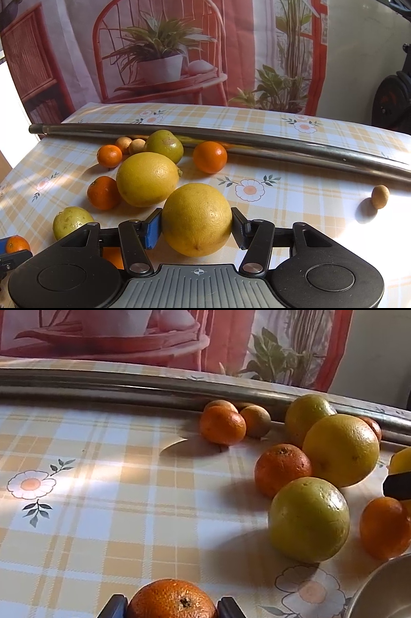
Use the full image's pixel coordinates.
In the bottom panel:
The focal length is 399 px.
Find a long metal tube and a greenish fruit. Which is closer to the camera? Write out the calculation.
Long metal tube: at (72, 384), depth ≈ 32.9 cm
Greenish fruit: at (308, 519), depth ≈ 19.4 cm
Compare the depths: 19.4 < 32.9
Closer: greenish fruit
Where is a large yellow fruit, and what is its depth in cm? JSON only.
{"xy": [340, 449], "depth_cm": 25.2}
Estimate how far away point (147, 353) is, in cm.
66.6
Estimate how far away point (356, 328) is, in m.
1.238
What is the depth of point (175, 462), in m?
0.280
